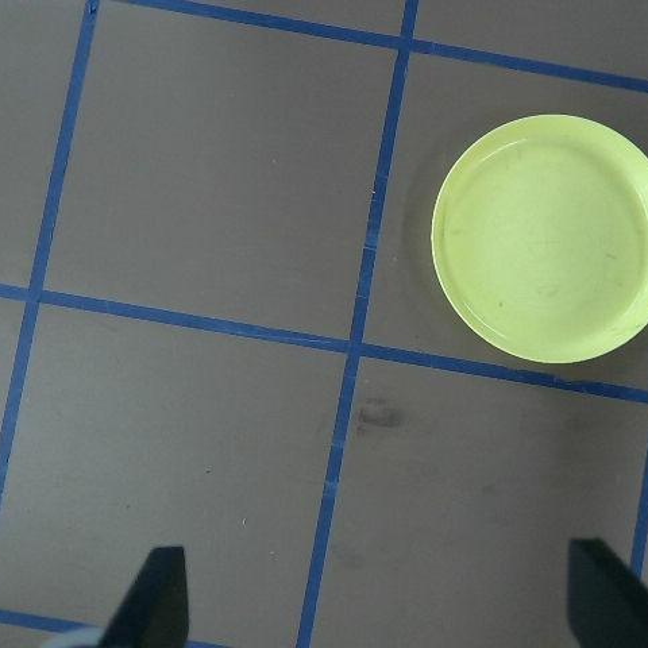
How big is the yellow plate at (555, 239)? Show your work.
Real size ~ 18.4 cm
Edges: (467, 150), (643, 326)
Size in the image = sqrt((643 - 467)**2 + (326 - 150)**2) = 249 px
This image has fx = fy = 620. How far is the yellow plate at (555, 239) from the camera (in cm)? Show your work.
Distance from the camera = focal length * real size / size in the image = 620 * 18.4 / 249 = 45.8 cm
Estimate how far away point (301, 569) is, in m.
0.47
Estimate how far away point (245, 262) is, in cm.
47.2
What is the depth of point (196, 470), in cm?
46.6
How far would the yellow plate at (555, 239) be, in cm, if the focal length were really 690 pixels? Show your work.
Distance from the camera = focal length * real size / size in the image = 690 * 18.4 / 249 = 51.0 cm
